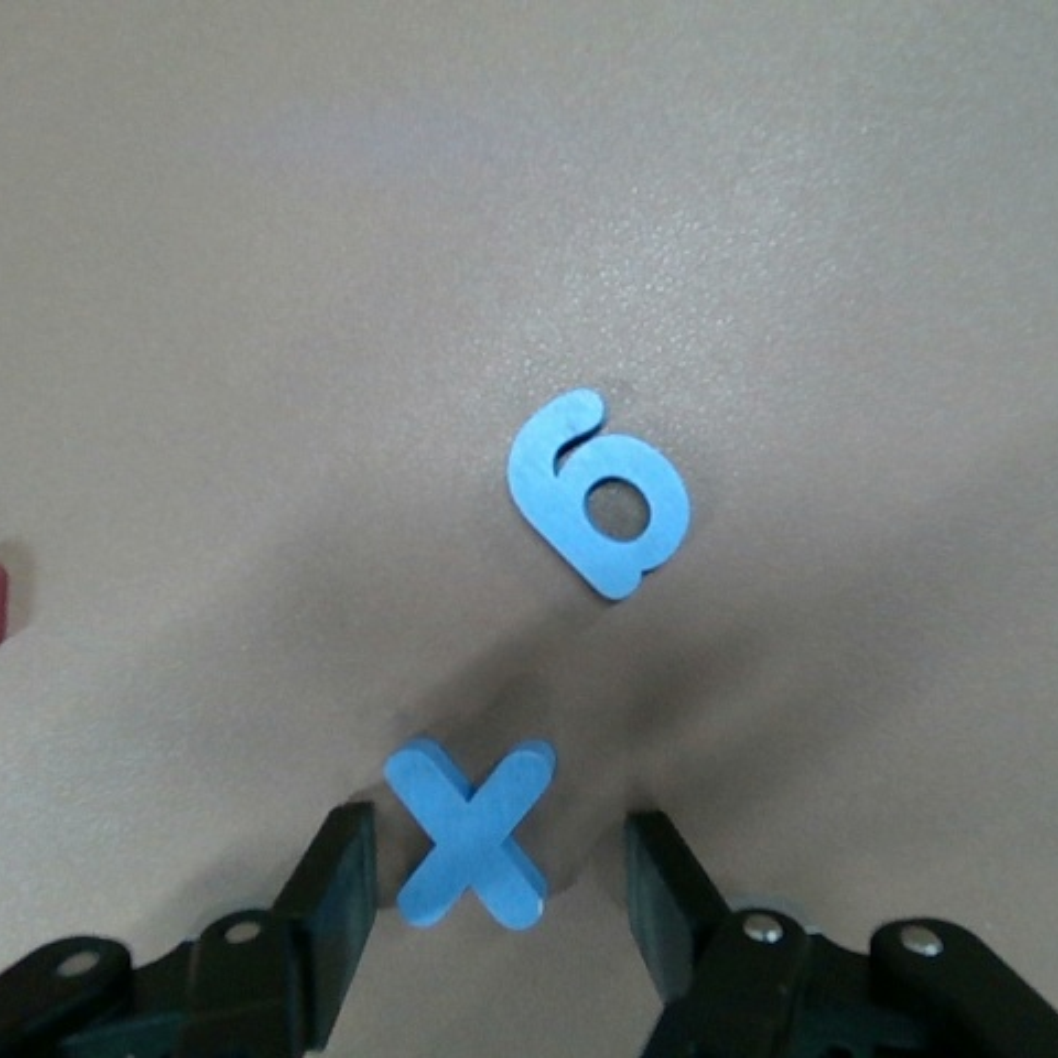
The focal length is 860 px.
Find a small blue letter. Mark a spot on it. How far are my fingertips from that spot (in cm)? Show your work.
Where the fingertips would meet: at (506, 843), depth: about 16.4 cm
Small blue letter: at (549, 494), depth: about 14.2 cm
Forward = object depth - fingertip depth = 14.2 - 16.4 = -2.2 cm
Right of the fingertips: about 0.9 cm
Down from the fingertips: about -6.6 cm
Distance = sqrt(forward^2 + right^2 + down^2) = sqrt((-2.2)^2 + 0.9^2 + (-6.6)^2) = 7.0 cm
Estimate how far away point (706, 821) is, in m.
0.151
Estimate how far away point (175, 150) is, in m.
0.149
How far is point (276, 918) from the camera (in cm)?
11.8
